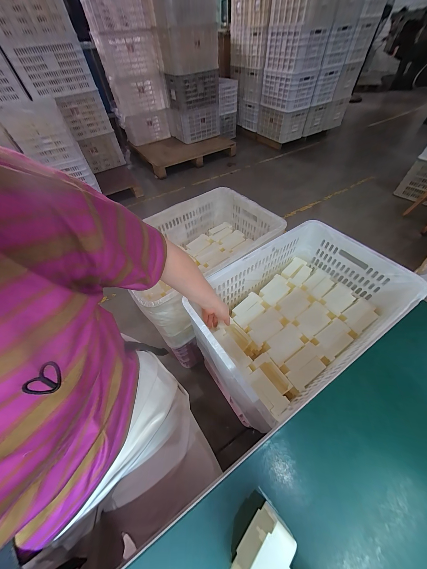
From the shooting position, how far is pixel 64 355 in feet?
0.573

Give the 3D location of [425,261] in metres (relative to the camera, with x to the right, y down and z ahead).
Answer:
(1.225, -0.131, 1.096)

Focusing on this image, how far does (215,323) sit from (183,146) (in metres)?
2.539

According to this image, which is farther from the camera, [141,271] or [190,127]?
[190,127]

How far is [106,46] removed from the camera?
1.755m

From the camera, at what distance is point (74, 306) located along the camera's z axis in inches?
6.88

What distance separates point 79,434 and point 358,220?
2.199m

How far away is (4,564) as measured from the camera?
0.653ft

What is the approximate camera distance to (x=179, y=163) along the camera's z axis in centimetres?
216.3

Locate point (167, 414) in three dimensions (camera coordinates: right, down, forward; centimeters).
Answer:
(-8.4, 24.1, 35.1)

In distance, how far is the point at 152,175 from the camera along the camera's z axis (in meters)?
2.147

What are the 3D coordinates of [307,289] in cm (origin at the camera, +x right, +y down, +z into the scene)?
(33.3, 1.9, 67.0)

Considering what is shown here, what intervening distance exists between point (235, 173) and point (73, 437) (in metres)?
2.599

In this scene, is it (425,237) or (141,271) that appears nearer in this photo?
(141,271)

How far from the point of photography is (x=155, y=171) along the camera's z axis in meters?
2.112

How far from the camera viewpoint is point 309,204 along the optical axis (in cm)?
180.8

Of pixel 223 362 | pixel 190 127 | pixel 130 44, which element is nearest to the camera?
pixel 223 362

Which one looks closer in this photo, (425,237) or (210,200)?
(210,200)

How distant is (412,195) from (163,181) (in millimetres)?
2447

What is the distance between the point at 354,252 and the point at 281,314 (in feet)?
0.978

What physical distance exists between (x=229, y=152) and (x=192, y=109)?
59.0 cm

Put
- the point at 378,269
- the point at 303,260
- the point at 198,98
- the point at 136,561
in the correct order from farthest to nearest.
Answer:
the point at 198,98 → the point at 303,260 → the point at 378,269 → the point at 136,561

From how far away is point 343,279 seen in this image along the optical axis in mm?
666
